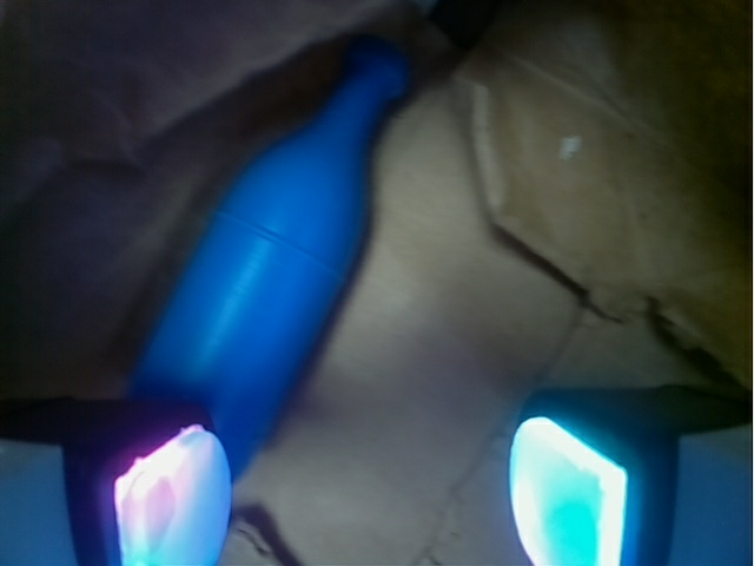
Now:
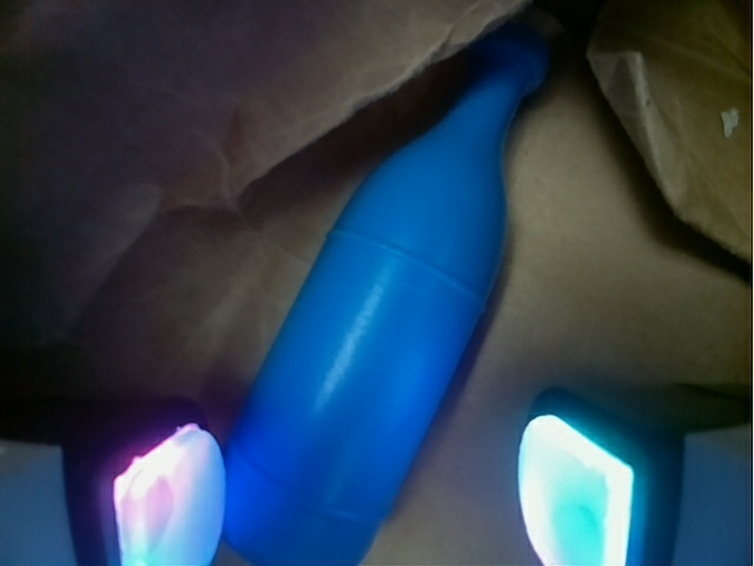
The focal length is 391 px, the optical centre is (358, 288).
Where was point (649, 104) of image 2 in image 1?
[487, 129]
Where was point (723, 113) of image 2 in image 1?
[565, 139]
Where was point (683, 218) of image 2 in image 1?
[498, 223]
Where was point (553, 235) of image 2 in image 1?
[413, 222]
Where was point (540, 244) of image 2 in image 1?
[402, 228]
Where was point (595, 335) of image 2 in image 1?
[433, 306]
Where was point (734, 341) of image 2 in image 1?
[538, 321]
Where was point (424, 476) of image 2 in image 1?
[289, 407]
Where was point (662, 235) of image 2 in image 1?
[496, 232]
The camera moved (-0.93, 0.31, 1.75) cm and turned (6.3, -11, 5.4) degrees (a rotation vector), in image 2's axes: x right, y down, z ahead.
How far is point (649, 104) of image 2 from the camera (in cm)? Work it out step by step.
Match in image 1: (487, 129)
Lens distortion: too large to triangulate
Estimated depth ≈ 6.0 cm
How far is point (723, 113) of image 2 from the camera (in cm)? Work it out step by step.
Match in image 1: (565, 139)
Lens distortion: too large to triangulate
Estimated depth ≈ 7.5 cm
